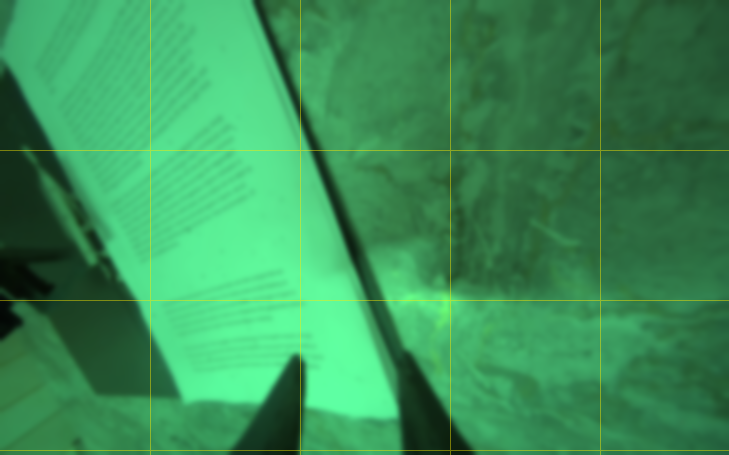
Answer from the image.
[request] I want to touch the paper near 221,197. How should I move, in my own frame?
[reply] The move is 0.071 meters left, 0.034 meters up and 0.077 meters forward.
